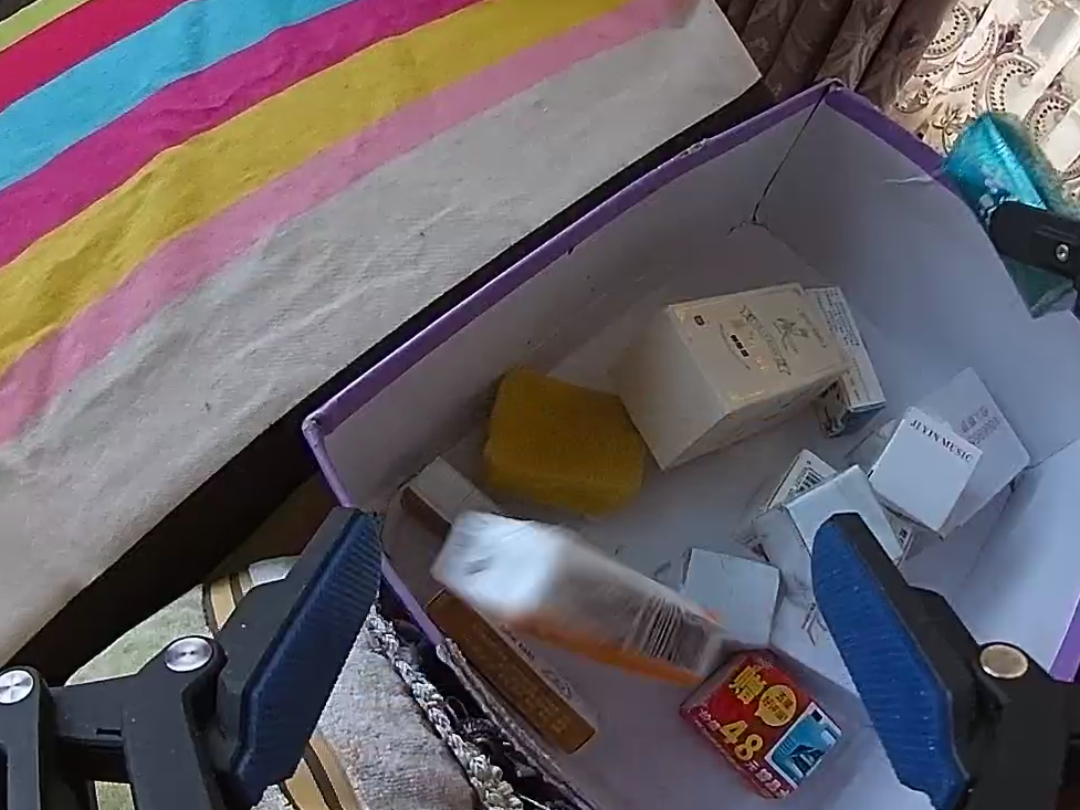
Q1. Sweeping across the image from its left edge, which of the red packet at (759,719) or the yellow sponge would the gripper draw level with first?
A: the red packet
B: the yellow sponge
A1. B: the yellow sponge

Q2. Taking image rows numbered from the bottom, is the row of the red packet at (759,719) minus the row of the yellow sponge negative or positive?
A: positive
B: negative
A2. B: negative

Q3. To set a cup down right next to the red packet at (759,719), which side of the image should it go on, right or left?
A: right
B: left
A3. A: right

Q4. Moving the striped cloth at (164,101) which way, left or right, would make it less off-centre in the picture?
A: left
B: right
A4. B: right

